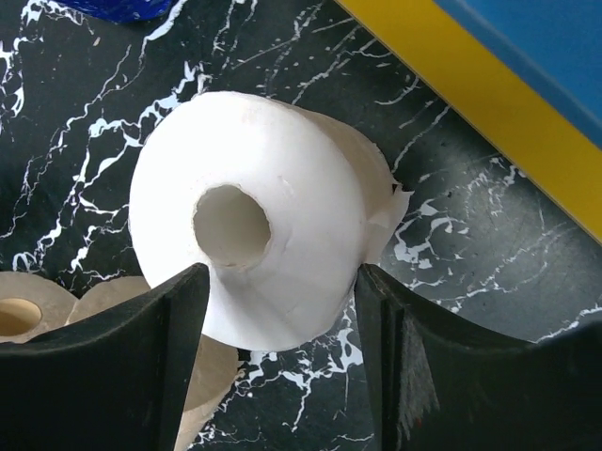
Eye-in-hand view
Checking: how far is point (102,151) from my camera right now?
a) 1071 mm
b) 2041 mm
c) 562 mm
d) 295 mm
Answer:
d
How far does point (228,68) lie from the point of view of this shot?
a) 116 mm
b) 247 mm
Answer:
b
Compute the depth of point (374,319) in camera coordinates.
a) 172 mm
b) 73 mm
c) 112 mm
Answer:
c
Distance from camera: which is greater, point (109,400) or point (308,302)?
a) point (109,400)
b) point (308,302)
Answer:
b
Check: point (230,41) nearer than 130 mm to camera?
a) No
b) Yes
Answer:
a
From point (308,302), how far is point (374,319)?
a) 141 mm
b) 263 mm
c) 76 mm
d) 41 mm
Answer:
d
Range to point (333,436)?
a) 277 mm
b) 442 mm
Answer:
a
